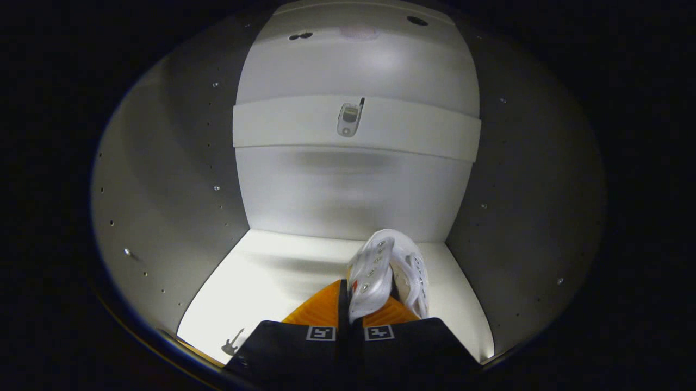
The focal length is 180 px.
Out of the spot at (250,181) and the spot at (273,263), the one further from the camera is the spot at (250,181).
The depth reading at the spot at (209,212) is 17.7 centimeters.
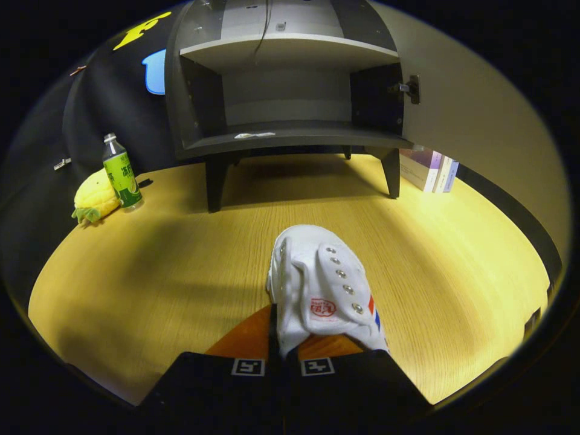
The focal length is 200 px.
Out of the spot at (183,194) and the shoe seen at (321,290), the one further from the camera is the spot at (183,194).
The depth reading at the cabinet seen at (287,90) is 40.9 centimeters.
